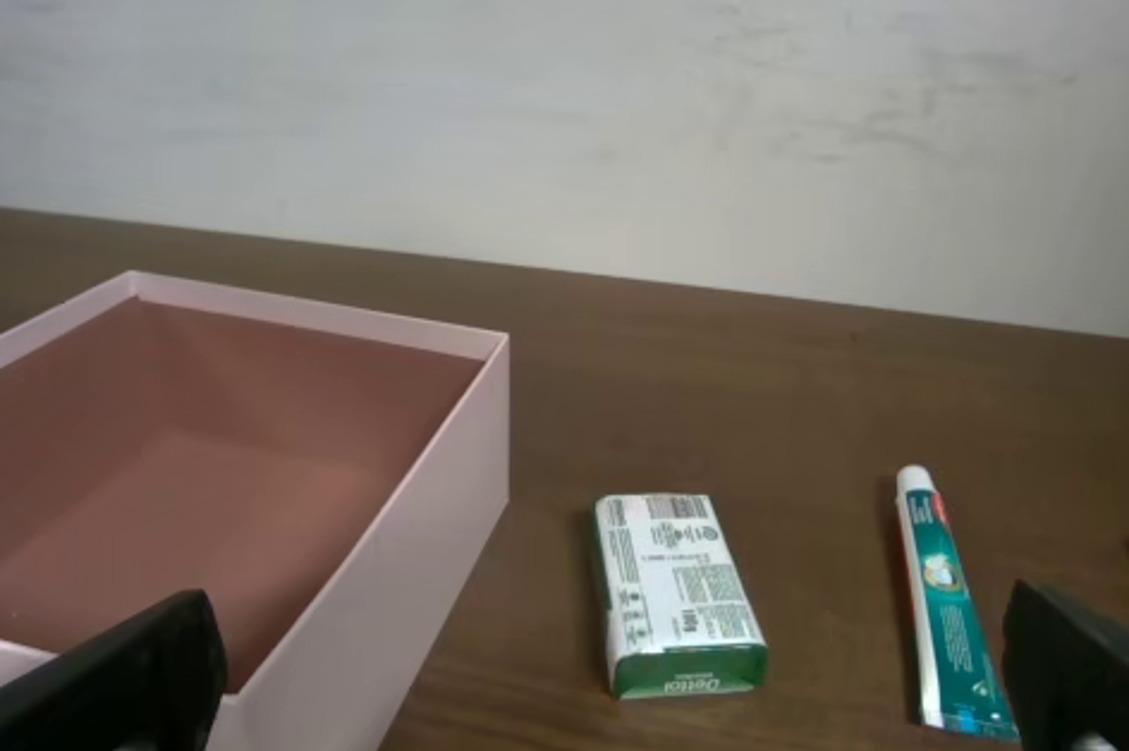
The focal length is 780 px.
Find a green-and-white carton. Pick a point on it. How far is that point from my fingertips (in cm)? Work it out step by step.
Where the fingertips would meet: at (591, 634), depth ≈ 9.5 cm
Green-and-white carton: at (682, 630), depth ≈ 28.1 cm
Forward = object depth - fingertip depth = 28.1 - 9.5 = 18.6 cm
Right of the fingertips ≈ 3.3 cm
Down from the fingertips ≈ 6.7 cm
Total distance = √(forward² + right² + down²) = √(18.6² + 3.3² + 6.7²) = 20.0 cm
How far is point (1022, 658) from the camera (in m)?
0.091
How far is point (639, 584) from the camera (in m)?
0.300
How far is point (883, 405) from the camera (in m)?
0.484
